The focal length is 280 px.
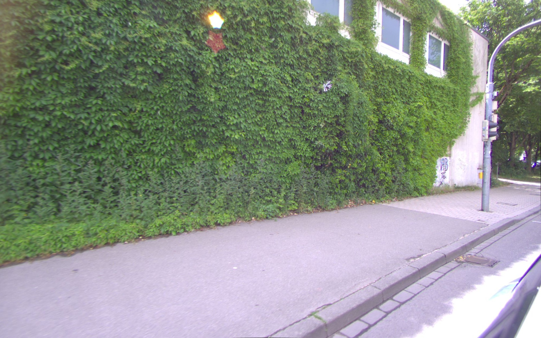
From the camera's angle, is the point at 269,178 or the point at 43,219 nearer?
the point at 43,219

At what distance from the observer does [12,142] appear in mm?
4242

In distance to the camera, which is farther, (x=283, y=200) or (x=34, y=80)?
(x=283, y=200)

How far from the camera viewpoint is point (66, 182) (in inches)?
182

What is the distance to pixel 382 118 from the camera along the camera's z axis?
10.2 m

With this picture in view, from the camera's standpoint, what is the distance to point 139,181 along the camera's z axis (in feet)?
17.3

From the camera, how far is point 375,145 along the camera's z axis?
9055 mm

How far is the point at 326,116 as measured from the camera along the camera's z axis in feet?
25.7

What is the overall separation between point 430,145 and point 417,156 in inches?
58.5

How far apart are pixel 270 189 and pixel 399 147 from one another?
6313mm

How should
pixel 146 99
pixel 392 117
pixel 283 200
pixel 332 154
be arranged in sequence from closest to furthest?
pixel 146 99 → pixel 283 200 → pixel 332 154 → pixel 392 117

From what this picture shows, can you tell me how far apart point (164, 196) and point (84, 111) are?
1.93 m

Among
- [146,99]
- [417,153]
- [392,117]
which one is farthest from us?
[417,153]

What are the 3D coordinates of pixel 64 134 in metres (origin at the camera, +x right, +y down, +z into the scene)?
(-3.38, -0.50, 4.68)

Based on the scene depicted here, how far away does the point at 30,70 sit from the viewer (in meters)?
4.46

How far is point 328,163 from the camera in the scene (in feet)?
27.5

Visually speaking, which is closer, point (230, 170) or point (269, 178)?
point (230, 170)

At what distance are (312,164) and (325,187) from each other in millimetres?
716

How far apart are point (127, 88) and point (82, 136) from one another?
1.16 m

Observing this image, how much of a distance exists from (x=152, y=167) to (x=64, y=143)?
4.72 ft

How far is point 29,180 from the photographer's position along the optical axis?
4290 millimetres

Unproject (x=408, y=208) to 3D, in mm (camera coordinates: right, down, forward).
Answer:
(4164, 1200, 8244)

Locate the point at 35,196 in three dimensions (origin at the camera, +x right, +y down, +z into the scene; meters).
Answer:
(-3.61, 0.46, 4.36)
